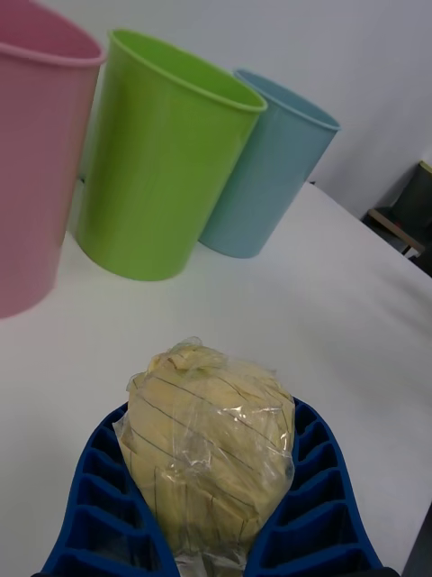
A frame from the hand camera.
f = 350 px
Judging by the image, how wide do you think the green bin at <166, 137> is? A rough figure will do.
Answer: About 6 inches
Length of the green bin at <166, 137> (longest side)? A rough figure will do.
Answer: About 10 inches
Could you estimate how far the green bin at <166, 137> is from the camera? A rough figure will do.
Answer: About 12 inches
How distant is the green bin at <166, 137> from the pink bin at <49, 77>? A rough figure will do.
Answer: About 5 inches
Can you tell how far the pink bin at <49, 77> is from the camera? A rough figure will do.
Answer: About 8 inches
